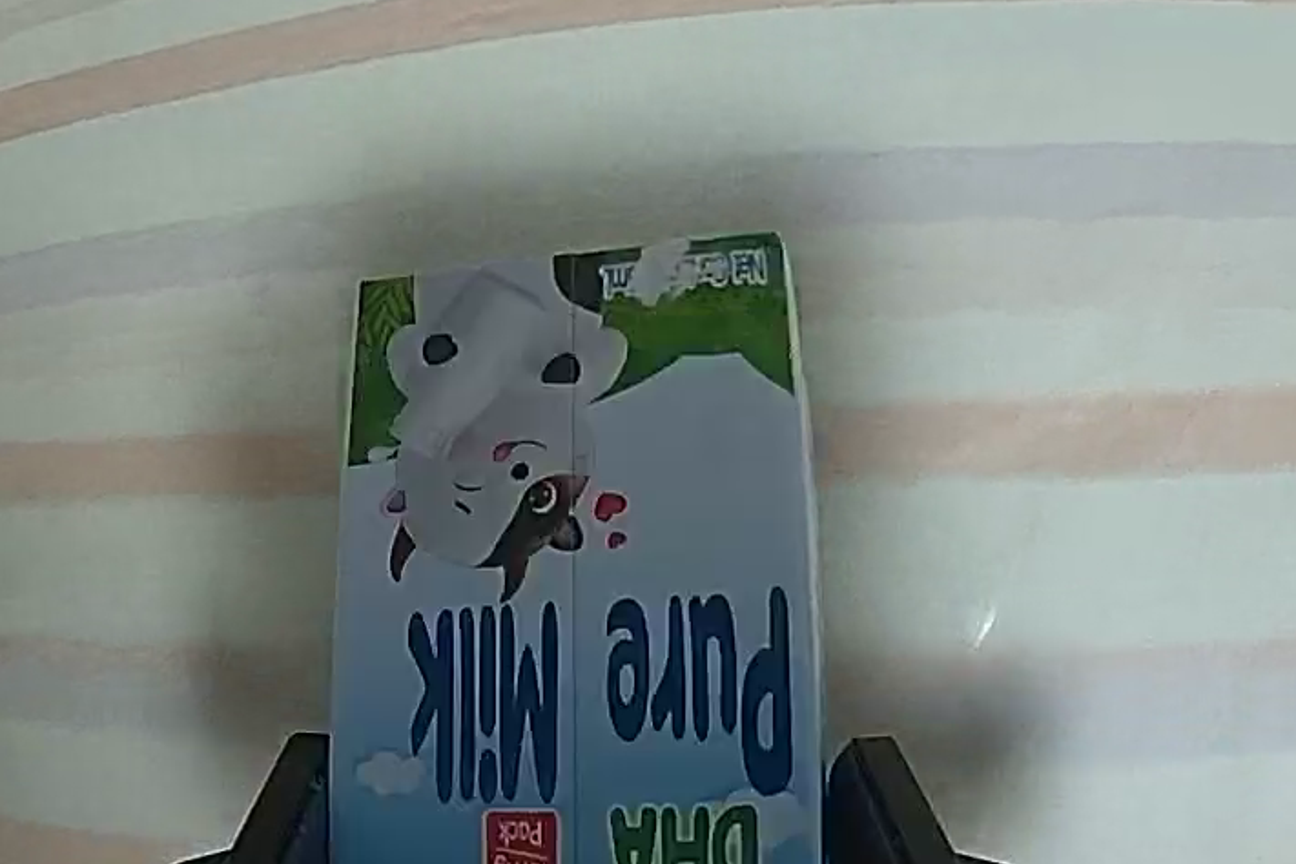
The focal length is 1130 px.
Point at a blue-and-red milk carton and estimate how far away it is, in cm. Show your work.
Position in the image: (578, 660)
Endpoints: (333, 671), (823, 662)
Size in pixels = sqrt((823 - 333)^2 + (671 - 662)^2) = 490 px
Real size: about 4.6 cm
Distance from the camera = focal length * real size / size in pixels = 1130 * 4.6 / 490 = 10.6 cm
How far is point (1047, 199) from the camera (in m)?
0.170
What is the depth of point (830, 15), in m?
0.182
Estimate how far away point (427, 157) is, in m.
0.199
